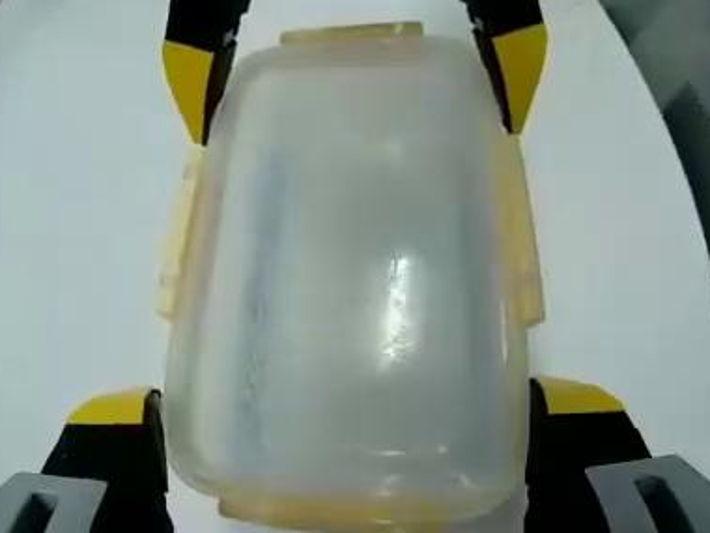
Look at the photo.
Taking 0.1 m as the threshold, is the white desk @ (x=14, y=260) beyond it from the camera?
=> yep
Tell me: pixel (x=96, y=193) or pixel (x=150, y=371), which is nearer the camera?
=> The nearer one is pixel (x=150, y=371).
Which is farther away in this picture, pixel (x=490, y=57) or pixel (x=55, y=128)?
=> Pixel (x=55, y=128), I'd say.
